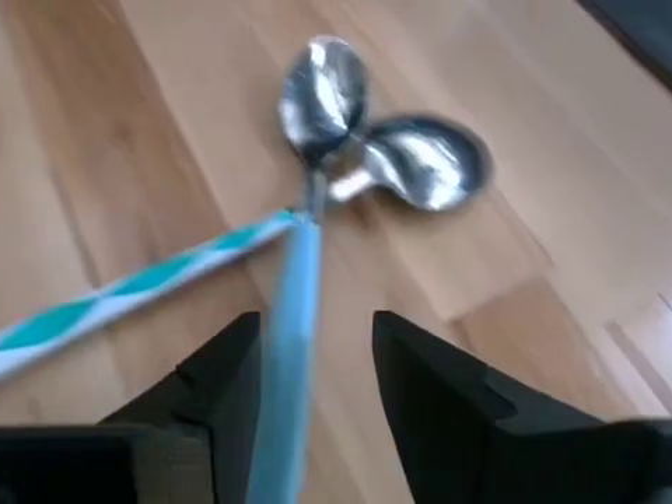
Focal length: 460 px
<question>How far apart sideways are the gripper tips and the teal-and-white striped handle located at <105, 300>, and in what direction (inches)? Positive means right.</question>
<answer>-2.3</answer>
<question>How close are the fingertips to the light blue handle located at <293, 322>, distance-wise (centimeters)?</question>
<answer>1.6</answer>
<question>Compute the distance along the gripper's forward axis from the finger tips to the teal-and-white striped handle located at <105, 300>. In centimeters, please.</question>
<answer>1.4</answer>
